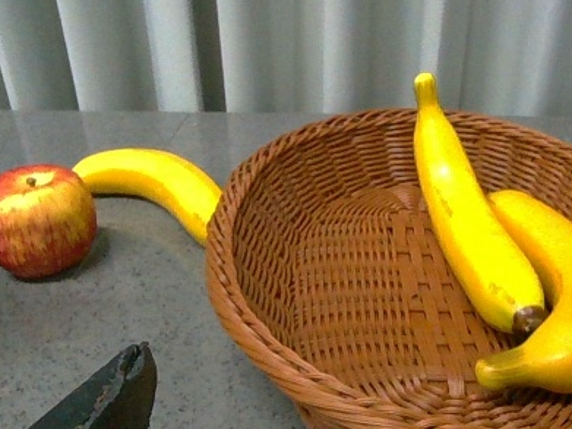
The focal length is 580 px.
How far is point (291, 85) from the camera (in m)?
0.683
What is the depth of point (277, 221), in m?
0.382
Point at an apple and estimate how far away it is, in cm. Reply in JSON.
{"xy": [34, 211], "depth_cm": 35.6}
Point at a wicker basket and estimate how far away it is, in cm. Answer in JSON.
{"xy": [332, 287], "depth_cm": 35.2}
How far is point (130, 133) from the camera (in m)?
0.612
